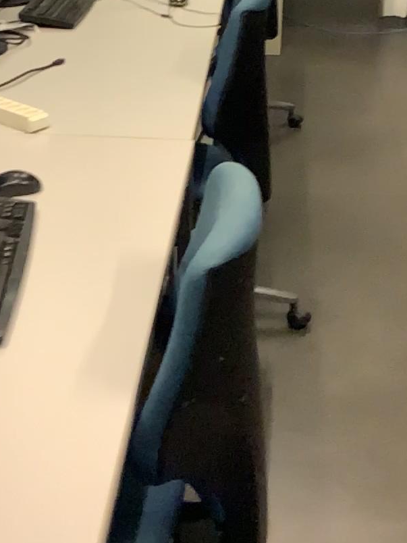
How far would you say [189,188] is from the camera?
1.99 metres

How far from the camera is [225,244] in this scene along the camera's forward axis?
147 cm

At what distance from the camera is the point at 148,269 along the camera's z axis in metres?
1.67

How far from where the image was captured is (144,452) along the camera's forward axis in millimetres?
1300

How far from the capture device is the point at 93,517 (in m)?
1.17

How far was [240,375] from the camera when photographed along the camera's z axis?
1476mm

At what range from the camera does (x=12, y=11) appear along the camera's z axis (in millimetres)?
2991

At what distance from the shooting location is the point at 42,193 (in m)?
1.92

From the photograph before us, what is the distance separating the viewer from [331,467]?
2.44 metres
